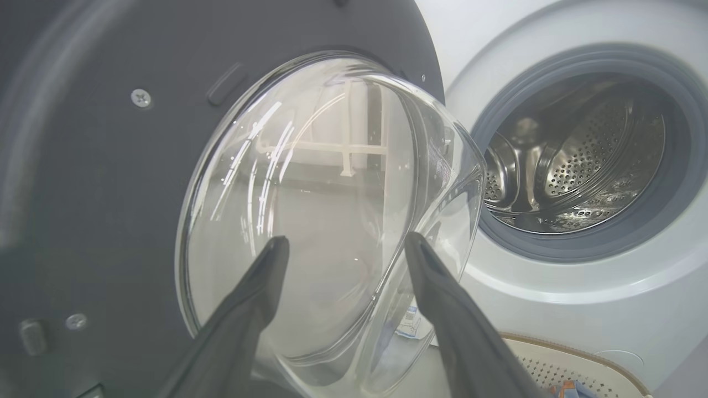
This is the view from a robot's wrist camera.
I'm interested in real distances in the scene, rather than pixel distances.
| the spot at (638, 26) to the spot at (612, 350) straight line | 52 centimetres |
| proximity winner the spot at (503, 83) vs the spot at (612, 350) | The spot at (503, 83) |
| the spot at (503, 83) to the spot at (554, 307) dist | 39 centimetres |
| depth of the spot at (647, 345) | 44 centimetres |
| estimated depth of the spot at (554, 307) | 48 centimetres |
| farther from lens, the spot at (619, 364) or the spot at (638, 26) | The spot at (619, 364) |
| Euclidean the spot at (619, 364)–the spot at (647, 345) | 6 centimetres |
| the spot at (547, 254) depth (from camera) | 47 centimetres |
